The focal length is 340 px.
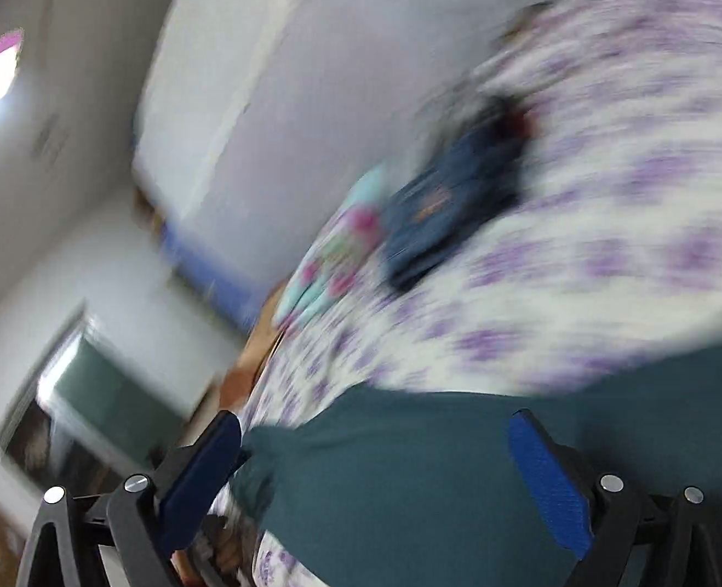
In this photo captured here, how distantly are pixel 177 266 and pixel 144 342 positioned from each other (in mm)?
547

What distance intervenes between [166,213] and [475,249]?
1612 millimetres

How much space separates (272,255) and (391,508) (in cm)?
128.4

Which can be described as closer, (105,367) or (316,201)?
(316,201)

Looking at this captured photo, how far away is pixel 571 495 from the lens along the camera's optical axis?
0.205 feet

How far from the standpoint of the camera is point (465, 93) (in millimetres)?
445

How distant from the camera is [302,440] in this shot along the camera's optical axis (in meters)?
0.36

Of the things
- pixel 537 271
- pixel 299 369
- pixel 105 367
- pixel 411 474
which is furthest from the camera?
pixel 105 367

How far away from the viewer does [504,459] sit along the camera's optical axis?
0.462 feet

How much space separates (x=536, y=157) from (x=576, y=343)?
30.1 cm

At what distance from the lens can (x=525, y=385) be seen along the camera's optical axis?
0.17 m

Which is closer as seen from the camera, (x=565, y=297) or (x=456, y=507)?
(x=456, y=507)

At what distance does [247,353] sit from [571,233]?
39.81 inches

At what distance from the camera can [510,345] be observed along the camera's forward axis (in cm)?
20.8

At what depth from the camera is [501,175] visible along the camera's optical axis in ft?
1.14

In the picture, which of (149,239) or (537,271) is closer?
(537,271)

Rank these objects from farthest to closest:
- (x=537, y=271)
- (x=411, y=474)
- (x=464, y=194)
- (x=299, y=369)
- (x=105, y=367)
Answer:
(x=105, y=367) → (x=299, y=369) → (x=464, y=194) → (x=537, y=271) → (x=411, y=474)

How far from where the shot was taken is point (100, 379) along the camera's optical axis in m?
1.50

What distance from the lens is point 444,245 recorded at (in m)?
0.40

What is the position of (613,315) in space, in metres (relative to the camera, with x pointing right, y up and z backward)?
(0.137, -0.009, -0.146)

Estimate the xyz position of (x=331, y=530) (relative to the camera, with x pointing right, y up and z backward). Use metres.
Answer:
(-0.024, -0.173, -0.203)

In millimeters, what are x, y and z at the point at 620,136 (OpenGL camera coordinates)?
(241, 156, -223)

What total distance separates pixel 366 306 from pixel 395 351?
21.7cm
